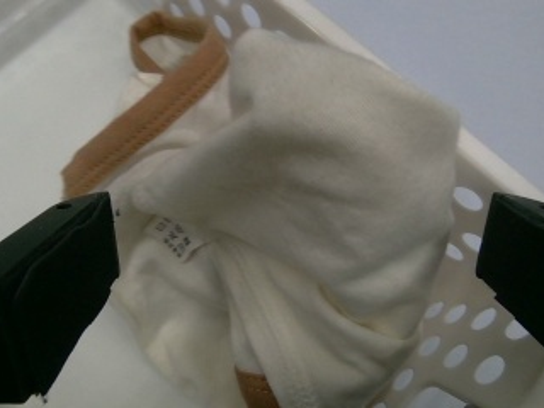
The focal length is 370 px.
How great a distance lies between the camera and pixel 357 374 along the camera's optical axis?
0.331 ft

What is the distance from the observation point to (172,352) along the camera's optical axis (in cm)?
14.1

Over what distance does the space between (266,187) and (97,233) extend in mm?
39

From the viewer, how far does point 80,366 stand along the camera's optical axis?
0.485 ft

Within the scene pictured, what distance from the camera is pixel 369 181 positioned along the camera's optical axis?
0.235ft

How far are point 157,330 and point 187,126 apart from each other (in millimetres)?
79

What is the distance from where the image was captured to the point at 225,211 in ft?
0.32

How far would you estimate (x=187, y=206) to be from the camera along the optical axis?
10.2cm

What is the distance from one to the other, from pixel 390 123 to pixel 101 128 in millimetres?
146

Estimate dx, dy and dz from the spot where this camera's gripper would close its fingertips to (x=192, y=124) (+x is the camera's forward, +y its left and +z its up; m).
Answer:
(0.012, 0.036, 0.028)

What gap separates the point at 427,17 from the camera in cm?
18.7

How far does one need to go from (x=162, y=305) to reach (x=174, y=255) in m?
0.02

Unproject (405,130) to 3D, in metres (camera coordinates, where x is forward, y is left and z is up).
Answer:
(0.070, -0.025, 0.014)

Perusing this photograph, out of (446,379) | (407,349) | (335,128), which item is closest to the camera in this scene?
(335,128)

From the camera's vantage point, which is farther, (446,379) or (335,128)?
(446,379)

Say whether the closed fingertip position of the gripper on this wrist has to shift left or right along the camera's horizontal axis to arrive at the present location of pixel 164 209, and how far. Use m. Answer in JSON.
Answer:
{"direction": "left", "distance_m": 0.040}

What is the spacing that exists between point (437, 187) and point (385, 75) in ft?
0.09

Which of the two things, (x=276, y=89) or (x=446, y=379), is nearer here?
(x=276, y=89)

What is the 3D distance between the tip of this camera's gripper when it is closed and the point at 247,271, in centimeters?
2.5

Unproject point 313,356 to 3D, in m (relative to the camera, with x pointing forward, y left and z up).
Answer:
(0.104, -0.012, -0.043)

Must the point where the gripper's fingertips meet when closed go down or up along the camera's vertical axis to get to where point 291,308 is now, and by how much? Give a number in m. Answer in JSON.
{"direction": "down", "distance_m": 0.029}

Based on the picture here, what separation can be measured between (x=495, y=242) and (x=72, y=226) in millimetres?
92

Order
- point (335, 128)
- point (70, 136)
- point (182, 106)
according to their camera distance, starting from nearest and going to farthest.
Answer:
point (335, 128), point (182, 106), point (70, 136)

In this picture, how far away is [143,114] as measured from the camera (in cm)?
12.0

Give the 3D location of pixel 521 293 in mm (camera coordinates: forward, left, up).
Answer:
(78, -53, -19)

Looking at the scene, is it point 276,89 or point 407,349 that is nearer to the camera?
point 276,89

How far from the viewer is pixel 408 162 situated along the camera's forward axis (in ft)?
0.24
